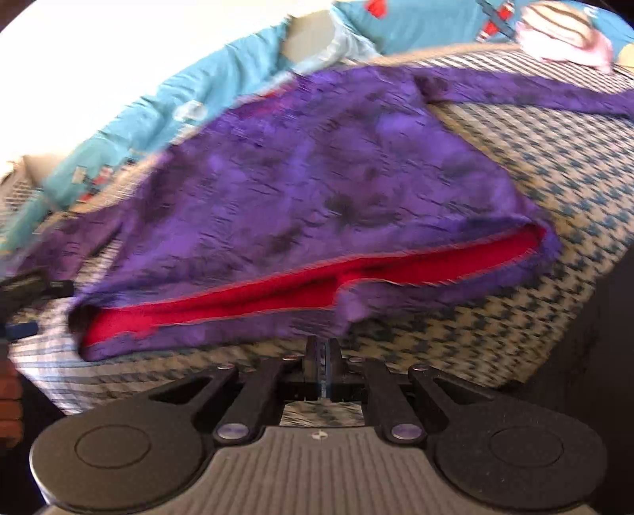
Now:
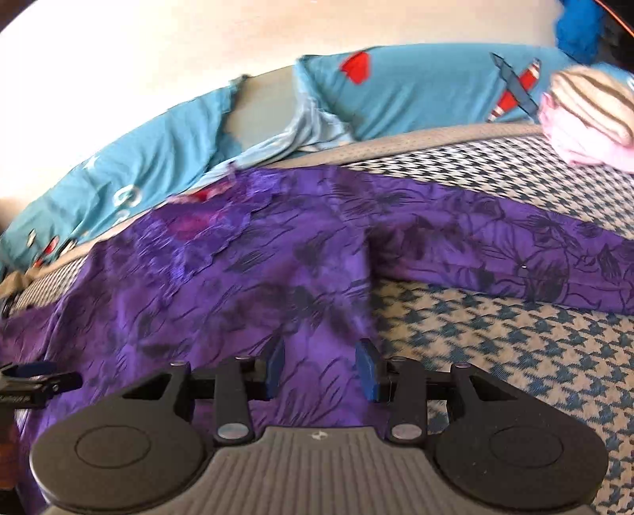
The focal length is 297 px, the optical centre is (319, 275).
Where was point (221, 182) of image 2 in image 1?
[285, 84]
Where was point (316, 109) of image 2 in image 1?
[351, 33]
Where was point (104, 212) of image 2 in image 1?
[167, 129]
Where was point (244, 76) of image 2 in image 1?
[291, 17]
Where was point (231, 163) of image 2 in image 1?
[290, 71]
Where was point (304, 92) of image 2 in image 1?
[340, 23]
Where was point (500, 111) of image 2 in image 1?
[486, 35]
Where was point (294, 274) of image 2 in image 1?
[369, 104]
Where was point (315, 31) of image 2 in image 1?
out of view
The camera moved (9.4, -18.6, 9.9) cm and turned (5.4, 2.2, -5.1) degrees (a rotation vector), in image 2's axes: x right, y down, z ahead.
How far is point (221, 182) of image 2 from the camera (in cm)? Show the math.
Same point in image 1: (285, 84)
Lens distortion: too large to triangulate
Depth by eye ≈ 42.4 cm
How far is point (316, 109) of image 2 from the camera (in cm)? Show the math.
Same point in image 1: (351, 33)
Lens distortion: too large to triangulate
Depth by eye ≈ 40.1 cm
